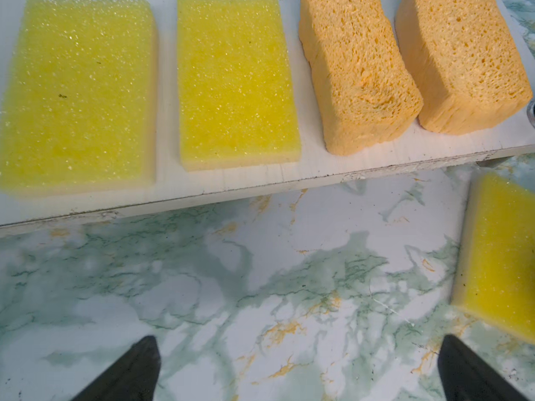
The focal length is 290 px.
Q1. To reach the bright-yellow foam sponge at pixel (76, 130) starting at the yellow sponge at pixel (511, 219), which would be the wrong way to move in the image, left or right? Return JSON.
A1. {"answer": "right"}

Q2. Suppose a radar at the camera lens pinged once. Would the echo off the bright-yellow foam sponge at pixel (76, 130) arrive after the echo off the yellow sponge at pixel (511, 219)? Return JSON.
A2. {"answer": "no"}

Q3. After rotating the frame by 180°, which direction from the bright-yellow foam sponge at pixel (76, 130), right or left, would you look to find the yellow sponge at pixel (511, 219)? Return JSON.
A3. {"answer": "left"}

